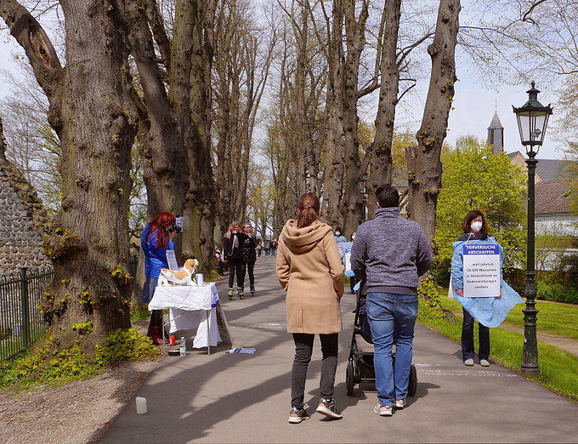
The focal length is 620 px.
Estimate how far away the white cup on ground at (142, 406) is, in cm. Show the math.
Endpoints: (140, 396), (142, 414)
Real size ≈ 16.7 cm
Apparent size = √((142 − 140)² + (414 − 396)²) = 18 px
Distance from the camera = focal length × real size / apparent size = 620 × 16.7 / 18 = 575.2 cm
